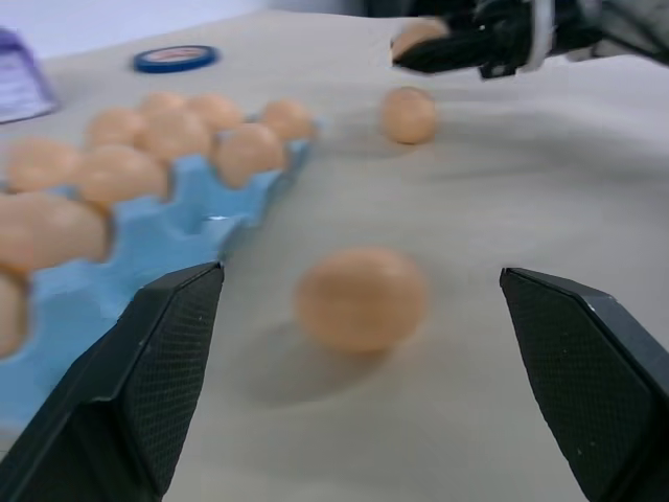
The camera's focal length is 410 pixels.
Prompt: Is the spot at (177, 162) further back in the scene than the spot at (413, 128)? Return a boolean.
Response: False

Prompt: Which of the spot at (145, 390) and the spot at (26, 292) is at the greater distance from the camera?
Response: The spot at (26, 292).

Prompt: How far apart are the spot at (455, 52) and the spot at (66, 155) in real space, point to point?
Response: About 25.7 cm.

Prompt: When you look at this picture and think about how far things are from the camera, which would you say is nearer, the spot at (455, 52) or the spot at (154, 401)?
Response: The spot at (154, 401).

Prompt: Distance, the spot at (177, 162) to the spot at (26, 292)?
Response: About 10.9 cm.

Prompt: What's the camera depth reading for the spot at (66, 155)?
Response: About 21.6 cm.

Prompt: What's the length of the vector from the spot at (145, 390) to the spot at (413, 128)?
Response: About 30.3 cm.

